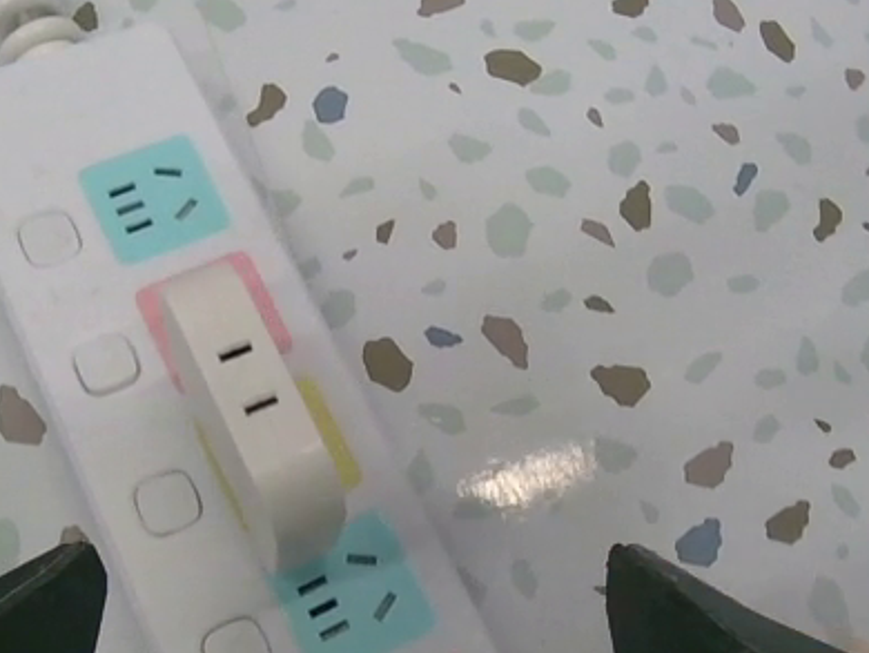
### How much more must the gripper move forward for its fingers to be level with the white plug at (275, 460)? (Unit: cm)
2.8 centimeters

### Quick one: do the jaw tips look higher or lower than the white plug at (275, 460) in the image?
Lower

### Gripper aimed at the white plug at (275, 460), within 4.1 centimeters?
Yes

